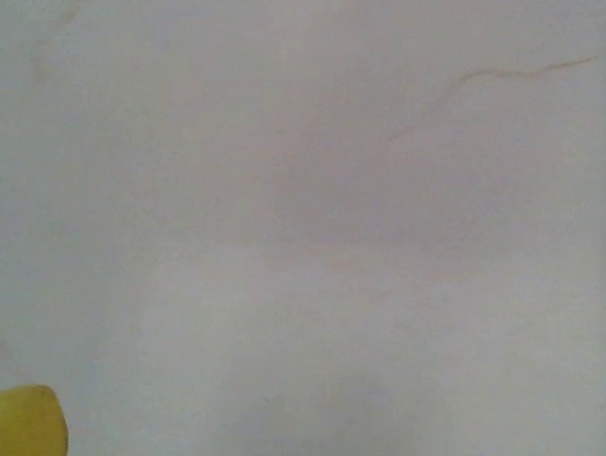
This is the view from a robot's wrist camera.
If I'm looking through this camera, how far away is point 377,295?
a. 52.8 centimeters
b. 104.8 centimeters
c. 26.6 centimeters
c
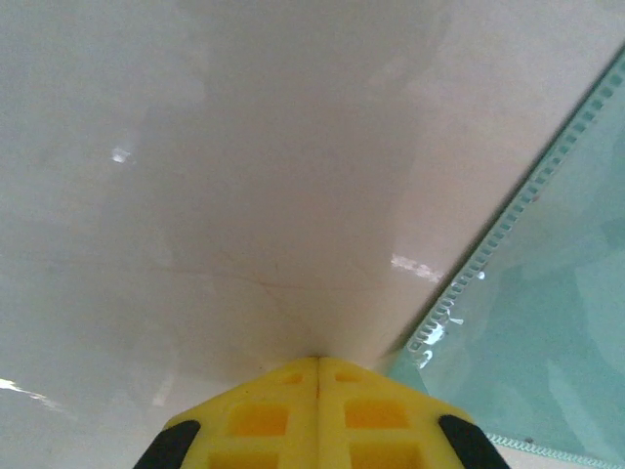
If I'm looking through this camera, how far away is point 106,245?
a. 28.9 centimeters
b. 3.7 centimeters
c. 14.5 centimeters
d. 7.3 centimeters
d
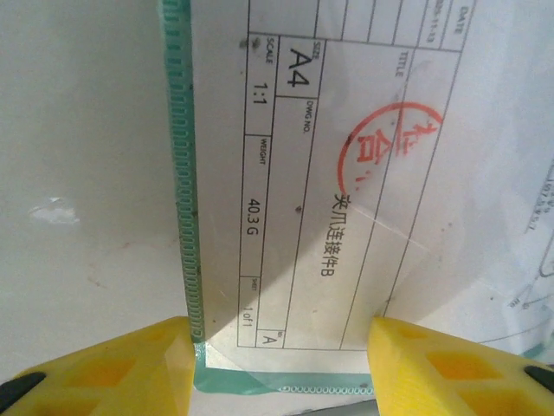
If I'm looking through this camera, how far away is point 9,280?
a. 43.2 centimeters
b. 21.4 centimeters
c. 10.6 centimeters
c
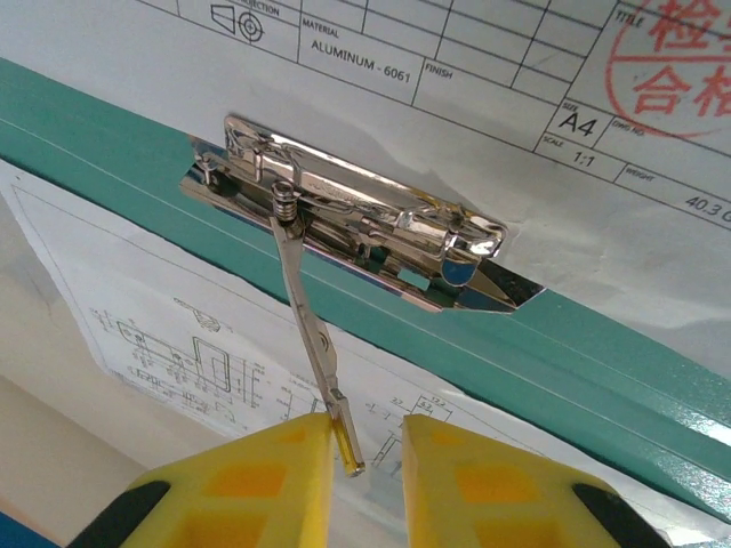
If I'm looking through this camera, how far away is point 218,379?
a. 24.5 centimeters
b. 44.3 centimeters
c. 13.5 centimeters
a
